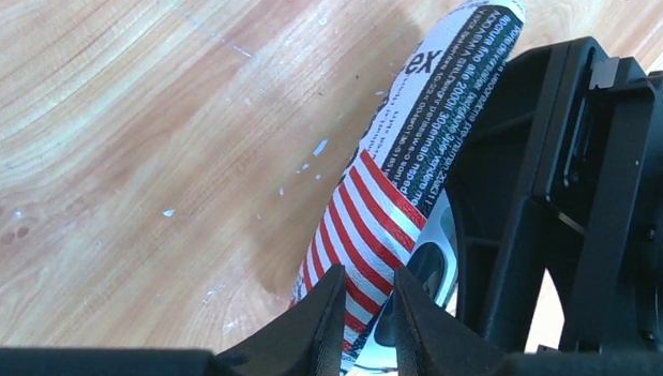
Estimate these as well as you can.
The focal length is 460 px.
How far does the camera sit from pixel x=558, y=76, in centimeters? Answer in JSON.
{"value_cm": 12.9}

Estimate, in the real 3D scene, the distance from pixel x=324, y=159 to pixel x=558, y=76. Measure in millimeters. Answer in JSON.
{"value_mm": 111}

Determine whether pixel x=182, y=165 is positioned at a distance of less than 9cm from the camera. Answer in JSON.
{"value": false}

